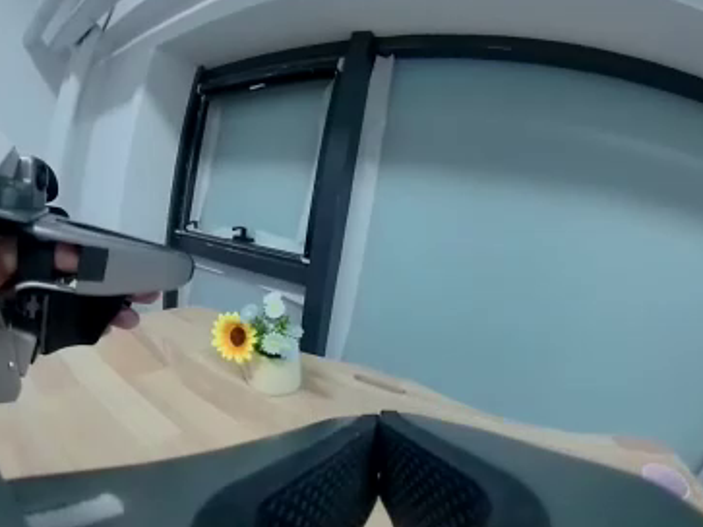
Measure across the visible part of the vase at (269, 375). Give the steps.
Actual size ≈ 10.2 cm
Opposite edges: (246, 375), (301, 375)
Apparent size = 301 - 246 = 55 px
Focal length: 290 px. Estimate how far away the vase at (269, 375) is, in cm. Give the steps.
Distance = focal length × actual size / apparent size = 290 × 10.2 / 55 = 53.8 cm
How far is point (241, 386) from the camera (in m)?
0.508
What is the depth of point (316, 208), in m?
0.954
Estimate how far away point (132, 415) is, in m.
0.344
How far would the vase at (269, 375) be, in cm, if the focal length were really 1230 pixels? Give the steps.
Distance = focal length × actual size / apparent size = 1230 × 10.2 / 55 = 228.1 cm
